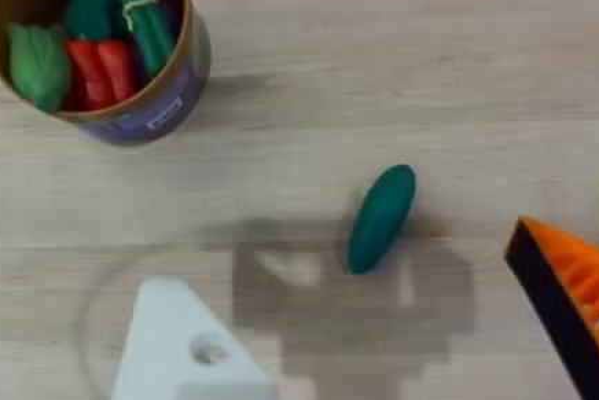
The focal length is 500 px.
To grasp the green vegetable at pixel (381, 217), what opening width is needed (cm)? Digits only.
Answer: 4
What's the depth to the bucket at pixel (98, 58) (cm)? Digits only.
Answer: 35
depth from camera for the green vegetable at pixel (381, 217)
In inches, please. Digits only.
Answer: 15
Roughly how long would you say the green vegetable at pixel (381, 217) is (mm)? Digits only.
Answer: 91
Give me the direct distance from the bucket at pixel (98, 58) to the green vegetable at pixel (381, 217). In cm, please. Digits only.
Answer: 23
